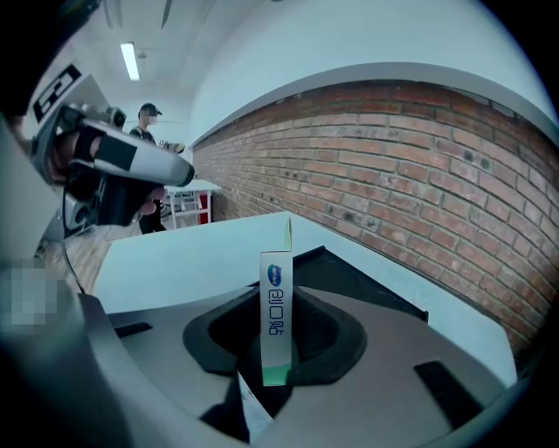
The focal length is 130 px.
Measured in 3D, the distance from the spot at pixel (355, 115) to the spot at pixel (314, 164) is 28.1cm.
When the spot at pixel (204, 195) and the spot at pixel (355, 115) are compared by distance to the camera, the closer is the spot at pixel (355, 115).
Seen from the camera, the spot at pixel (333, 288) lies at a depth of 18.8cm.
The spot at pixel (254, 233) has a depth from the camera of 45.7cm.
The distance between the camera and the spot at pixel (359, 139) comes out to 42.3cm.
